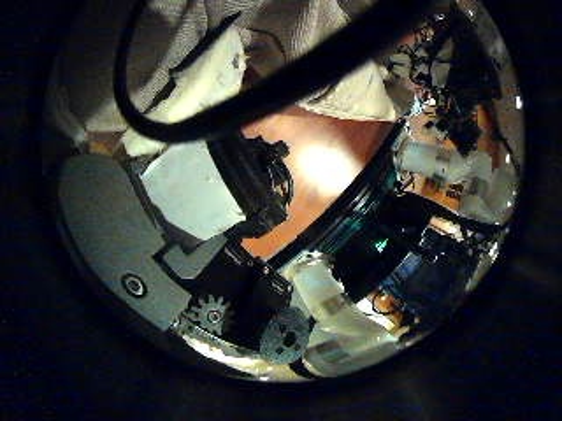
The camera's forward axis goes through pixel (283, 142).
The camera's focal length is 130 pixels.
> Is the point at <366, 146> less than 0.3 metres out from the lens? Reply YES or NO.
YES
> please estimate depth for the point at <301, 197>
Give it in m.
That's 0.161 metres.
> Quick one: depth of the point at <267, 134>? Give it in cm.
It's 13.3 centimetres away.
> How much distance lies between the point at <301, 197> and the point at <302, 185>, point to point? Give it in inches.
They're about 0.7 inches apart.
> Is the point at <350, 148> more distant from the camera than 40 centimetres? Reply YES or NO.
NO
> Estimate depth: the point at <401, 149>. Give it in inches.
I'd estimate 12.1 inches.
